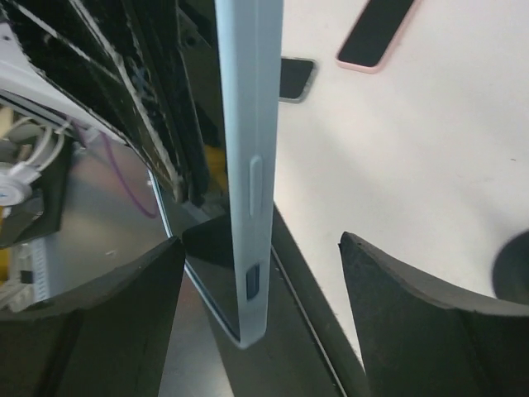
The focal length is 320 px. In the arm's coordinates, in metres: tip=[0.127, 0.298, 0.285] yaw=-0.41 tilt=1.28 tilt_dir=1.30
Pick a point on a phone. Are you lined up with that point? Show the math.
Phone: at (374, 36)
Going straight down, the gripper lands at: (262, 240)
Offset right in the image: about 0.052 m
Offset up in the image: about 0.359 m
Image right, in the arm's axes = (cos(yaw), sin(yaw)) = (cos(-0.41), sin(-0.41)) = (0.917, -0.399)
Image up, in the arm's axes = (-sin(yaw), cos(yaw)) = (0.399, 0.917)
Move = offset right * image right + offset up * image up = 0.052 * (0.917, -0.399) + 0.359 * (0.399, 0.917) = (0.191, 0.308) m
Target = tip + move = (0.127, 0.298) + (0.191, 0.308) = (0.318, 0.606) m
Length of the move = sqrt(0.191^2 + 0.308^2) = 0.362 m
Lined up (within 0.02 m)? 0.362 >= 0.02, so no
